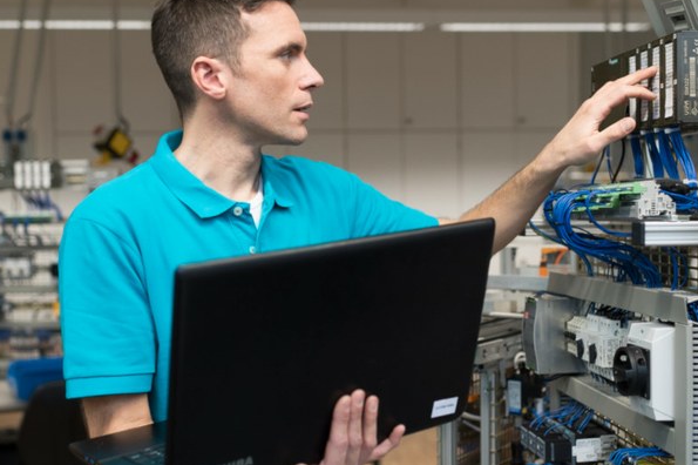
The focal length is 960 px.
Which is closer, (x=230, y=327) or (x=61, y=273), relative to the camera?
(x=230, y=327)

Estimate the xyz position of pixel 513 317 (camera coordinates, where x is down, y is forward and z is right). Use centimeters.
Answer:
(20, 223, 38)

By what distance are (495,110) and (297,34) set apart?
7440 mm

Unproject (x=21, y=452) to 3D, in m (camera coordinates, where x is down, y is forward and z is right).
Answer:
(0.77, 3.38, -1.15)

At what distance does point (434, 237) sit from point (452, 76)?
7.74m

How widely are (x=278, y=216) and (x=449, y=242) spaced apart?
1.45 feet

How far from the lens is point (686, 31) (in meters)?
1.34

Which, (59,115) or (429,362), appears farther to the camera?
(59,115)

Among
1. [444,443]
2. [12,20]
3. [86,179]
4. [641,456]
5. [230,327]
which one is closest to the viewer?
[230,327]

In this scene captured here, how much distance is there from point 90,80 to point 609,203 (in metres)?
7.52

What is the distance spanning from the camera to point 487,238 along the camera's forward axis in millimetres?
1134

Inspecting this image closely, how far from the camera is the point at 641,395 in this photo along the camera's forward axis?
132 cm

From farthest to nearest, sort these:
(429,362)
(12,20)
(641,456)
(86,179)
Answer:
1. (12,20)
2. (86,179)
3. (641,456)
4. (429,362)

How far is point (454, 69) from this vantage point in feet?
28.3

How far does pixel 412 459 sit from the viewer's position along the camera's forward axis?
17.3ft

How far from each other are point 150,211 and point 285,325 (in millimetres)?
448

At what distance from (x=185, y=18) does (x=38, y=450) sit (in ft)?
7.78

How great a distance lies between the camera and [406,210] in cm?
168

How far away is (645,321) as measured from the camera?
142cm

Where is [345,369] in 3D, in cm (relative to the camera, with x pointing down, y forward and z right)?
(15, 104, 0)

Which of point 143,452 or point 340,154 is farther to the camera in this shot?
point 340,154

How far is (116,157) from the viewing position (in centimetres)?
516

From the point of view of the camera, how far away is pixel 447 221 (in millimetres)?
1737
